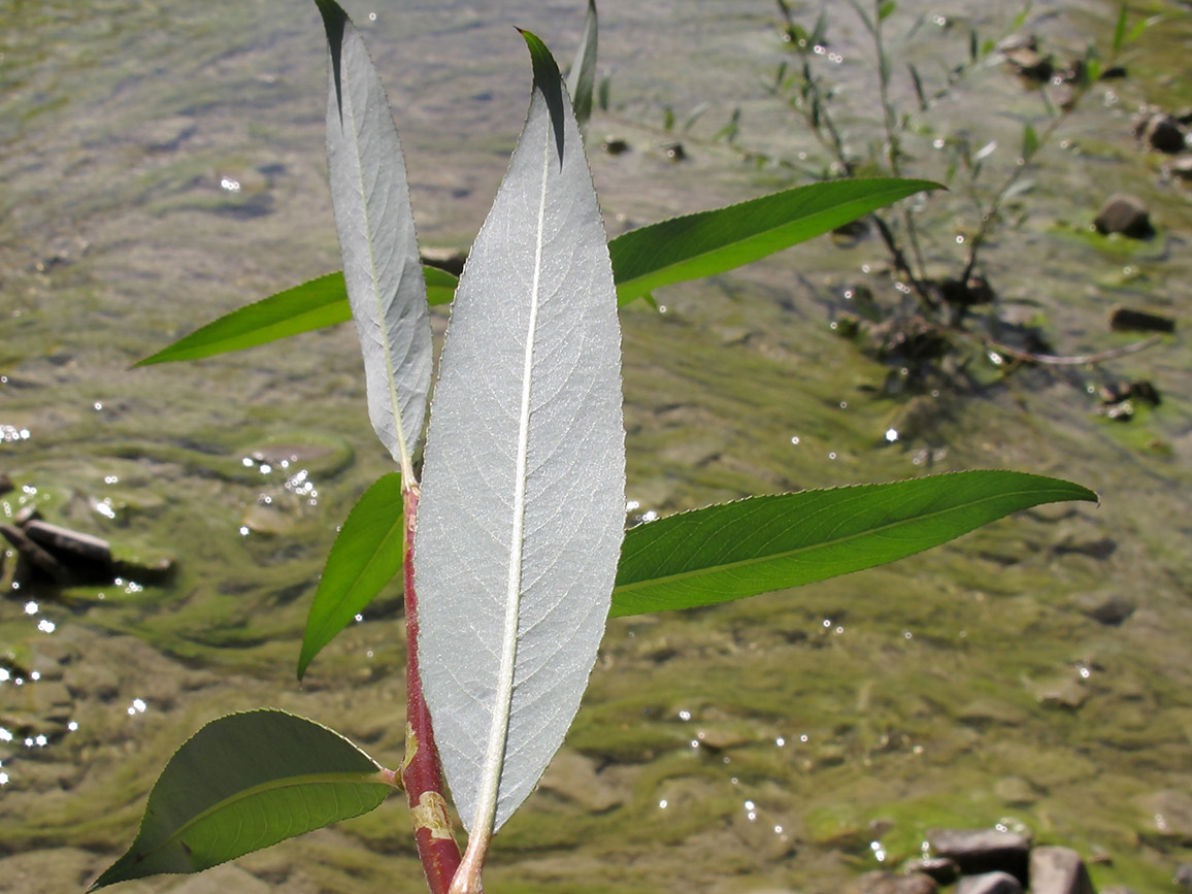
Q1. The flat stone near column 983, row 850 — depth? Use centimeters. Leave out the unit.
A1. 94.0

